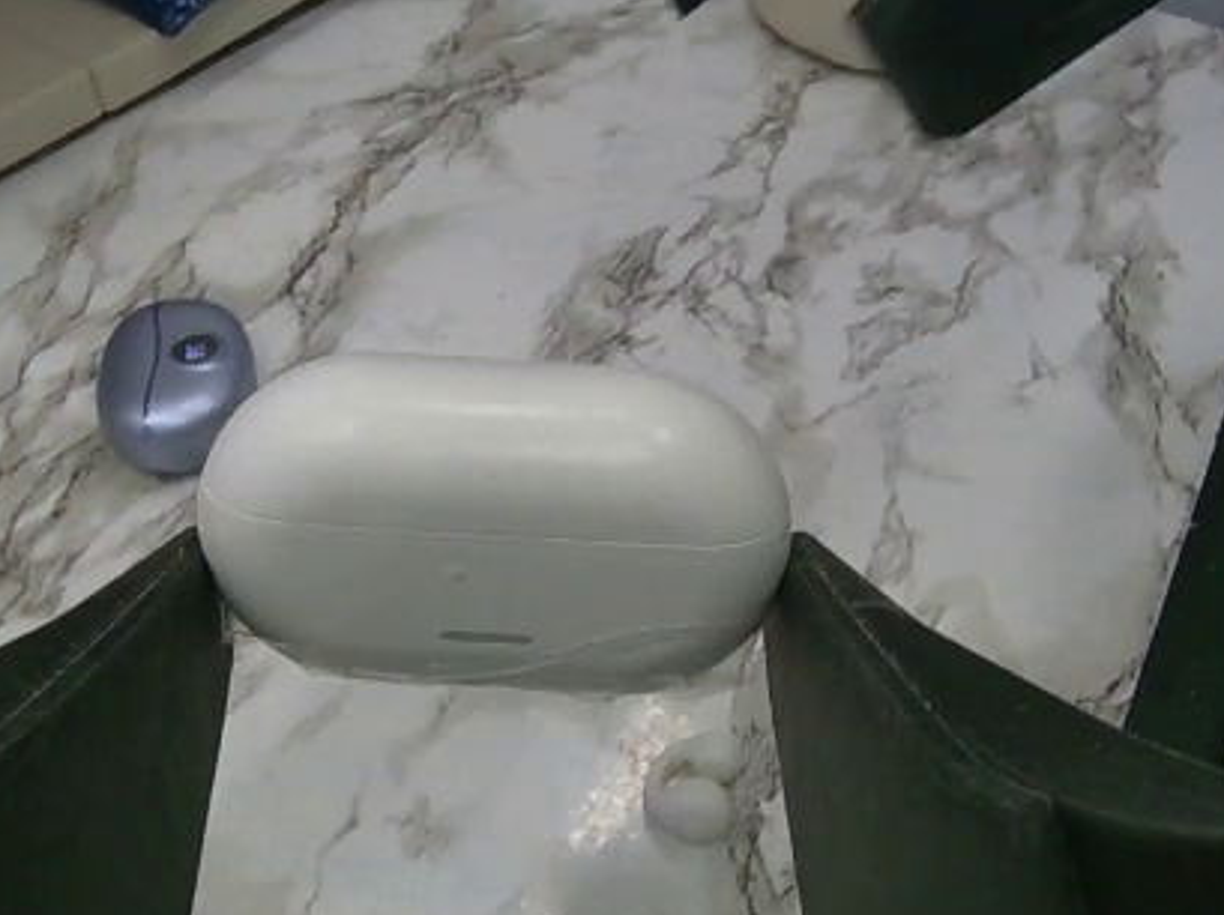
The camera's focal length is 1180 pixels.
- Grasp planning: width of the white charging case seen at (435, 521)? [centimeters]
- About 3.5 cm.
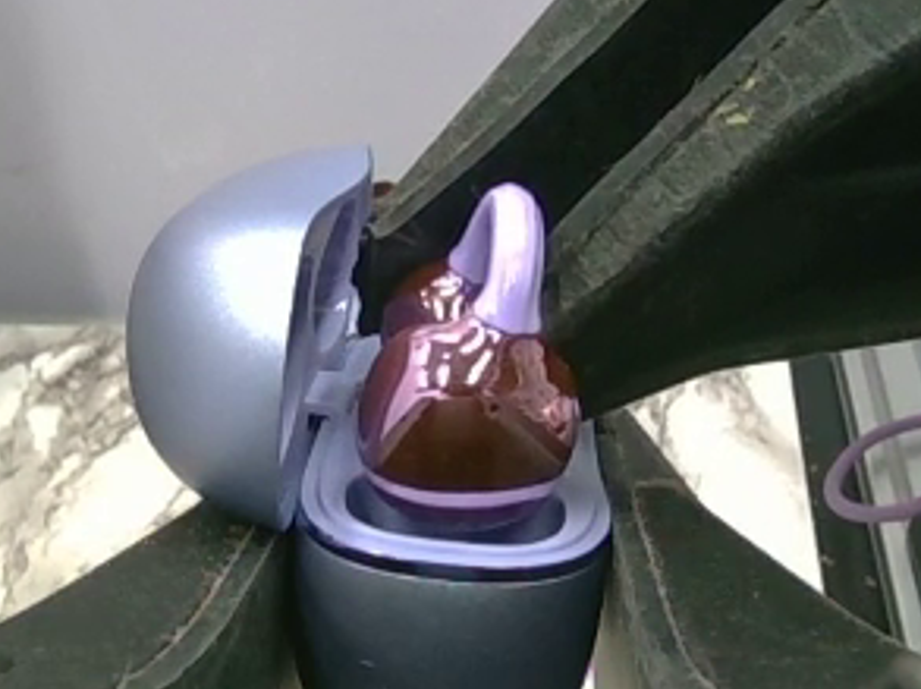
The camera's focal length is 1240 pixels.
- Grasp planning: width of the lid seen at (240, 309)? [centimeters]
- About 1.9 cm.
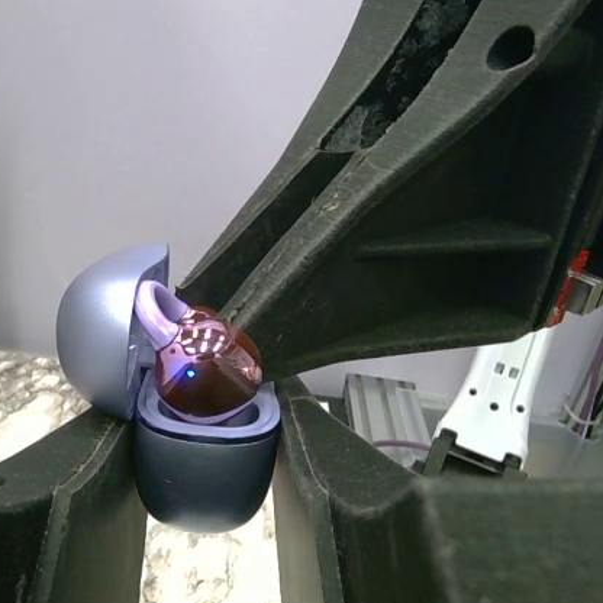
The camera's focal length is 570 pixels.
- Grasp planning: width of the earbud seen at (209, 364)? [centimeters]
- About 1.6 cm.
